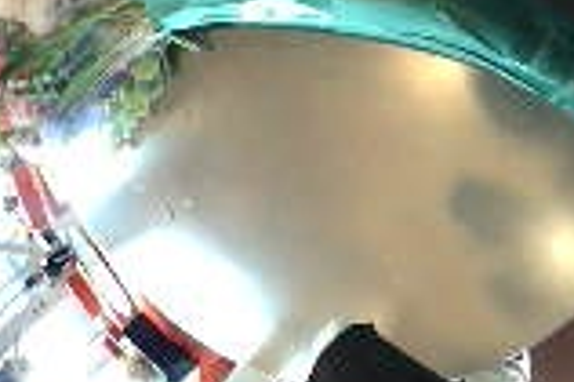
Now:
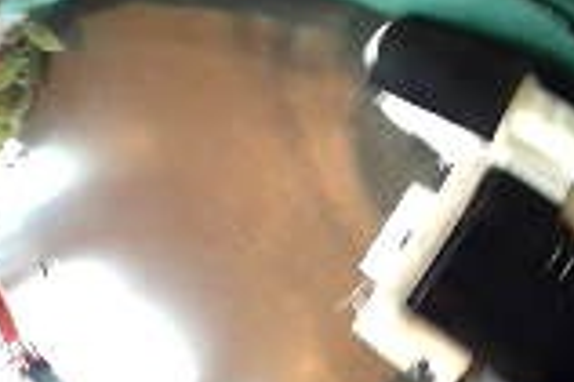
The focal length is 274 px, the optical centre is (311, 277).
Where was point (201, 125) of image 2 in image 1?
[309, 101]
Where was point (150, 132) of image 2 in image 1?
[280, 106]
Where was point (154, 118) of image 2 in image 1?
[281, 99]
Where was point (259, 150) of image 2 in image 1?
[340, 111]
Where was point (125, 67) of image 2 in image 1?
[257, 72]
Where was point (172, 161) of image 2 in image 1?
[294, 120]
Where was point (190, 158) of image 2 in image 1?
[305, 117]
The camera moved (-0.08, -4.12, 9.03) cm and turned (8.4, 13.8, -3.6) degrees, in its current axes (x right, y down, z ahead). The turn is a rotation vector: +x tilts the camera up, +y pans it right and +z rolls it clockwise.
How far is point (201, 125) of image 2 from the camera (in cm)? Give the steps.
Match in image 1: (309, 101)
Lens distortion: too large to triangulate
Depth: about 7.0 cm
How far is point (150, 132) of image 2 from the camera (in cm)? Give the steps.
Match in image 1: (280, 106)
Lens distortion: too large to triangulate
Depth: about 7.6 cm
